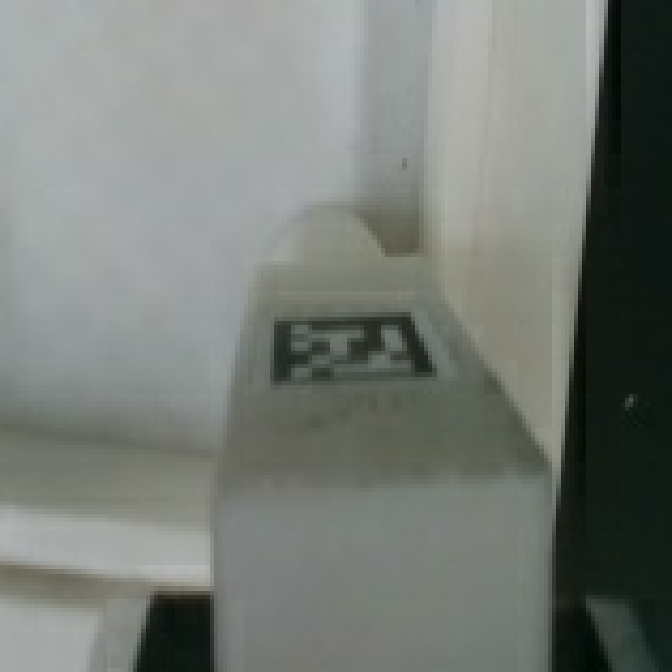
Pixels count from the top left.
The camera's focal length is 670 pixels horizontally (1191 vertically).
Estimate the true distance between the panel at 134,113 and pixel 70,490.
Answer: About 4.8 cm apart.
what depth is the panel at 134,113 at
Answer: That's 14.8 cm.
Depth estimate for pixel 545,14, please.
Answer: Close to 12.7 cm.
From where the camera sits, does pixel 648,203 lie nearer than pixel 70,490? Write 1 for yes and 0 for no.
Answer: 0
